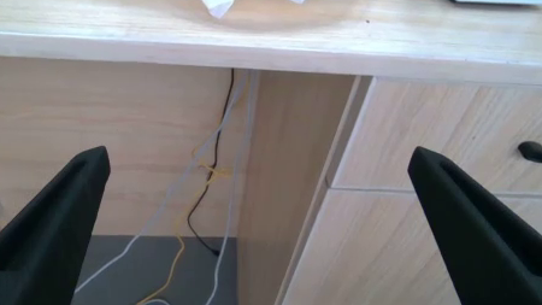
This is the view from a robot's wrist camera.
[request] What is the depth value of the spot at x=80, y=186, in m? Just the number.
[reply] 0.102
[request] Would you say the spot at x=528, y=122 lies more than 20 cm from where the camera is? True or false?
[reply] True.
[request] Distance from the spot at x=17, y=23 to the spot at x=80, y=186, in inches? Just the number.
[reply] 10.2
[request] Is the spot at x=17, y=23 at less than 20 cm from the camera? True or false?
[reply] False.
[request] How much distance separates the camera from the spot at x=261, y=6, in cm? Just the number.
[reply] 34.4
